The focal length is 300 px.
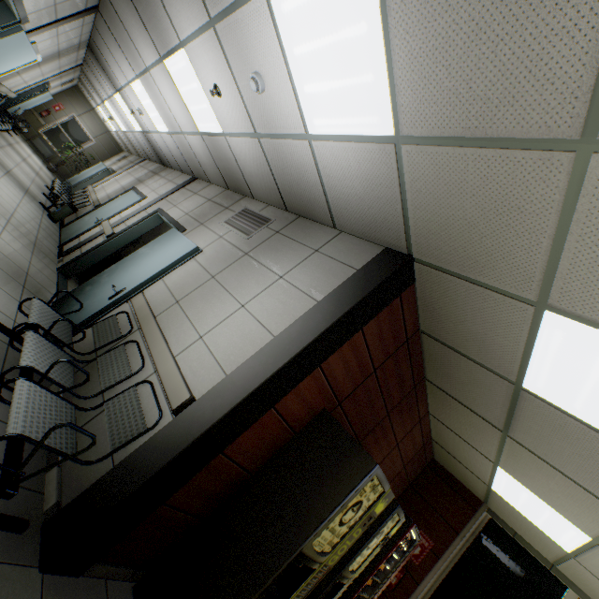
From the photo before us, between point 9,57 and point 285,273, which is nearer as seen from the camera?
point 285,273

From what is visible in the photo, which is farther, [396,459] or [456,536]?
[456,536]

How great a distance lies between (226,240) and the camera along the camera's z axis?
4102 millimetres

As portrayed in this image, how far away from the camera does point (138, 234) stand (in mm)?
5953

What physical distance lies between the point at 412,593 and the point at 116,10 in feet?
32.5

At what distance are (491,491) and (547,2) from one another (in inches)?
222

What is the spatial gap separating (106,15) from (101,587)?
7.42m

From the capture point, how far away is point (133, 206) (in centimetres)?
704

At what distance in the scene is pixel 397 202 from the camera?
91.9 inches

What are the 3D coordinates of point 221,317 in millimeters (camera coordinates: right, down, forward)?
(-763, 178, 2926)

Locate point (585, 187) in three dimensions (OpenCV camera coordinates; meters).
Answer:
(1.29, -0.50, 1.35)

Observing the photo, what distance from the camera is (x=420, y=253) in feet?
8.14

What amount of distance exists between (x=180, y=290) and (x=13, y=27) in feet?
14.5

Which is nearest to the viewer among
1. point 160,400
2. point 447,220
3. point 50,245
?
point 447,220

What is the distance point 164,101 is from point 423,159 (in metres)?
5.32

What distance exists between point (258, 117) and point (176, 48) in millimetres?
1687

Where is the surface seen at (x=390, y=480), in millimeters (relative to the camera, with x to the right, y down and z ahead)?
(1502, 2981, 4930)

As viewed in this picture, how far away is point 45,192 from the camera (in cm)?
948

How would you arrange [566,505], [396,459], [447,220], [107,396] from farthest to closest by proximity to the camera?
[396,459] > [566,505] > [107,396] > [447,220]

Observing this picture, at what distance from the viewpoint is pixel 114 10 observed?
448cm

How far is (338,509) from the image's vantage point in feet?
6.97

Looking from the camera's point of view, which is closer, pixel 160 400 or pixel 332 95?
pixel 332 95

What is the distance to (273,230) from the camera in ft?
12.6
